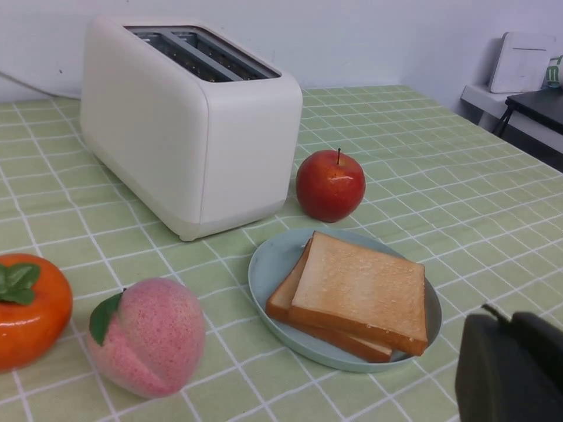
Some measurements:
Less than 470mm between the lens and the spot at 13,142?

No.

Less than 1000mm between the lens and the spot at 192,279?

Yes.

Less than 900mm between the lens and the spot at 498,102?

No.

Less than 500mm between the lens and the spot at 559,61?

No.

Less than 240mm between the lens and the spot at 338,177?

No.

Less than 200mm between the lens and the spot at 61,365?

No.

